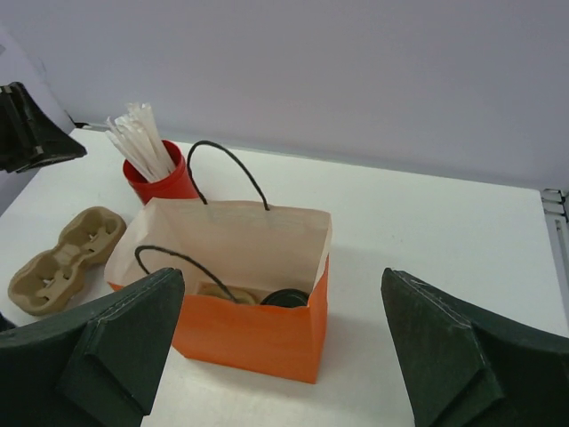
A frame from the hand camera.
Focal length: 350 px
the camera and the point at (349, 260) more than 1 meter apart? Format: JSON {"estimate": false}
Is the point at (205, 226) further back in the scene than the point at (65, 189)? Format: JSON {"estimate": false}
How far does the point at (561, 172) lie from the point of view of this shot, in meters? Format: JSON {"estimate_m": 0.661}
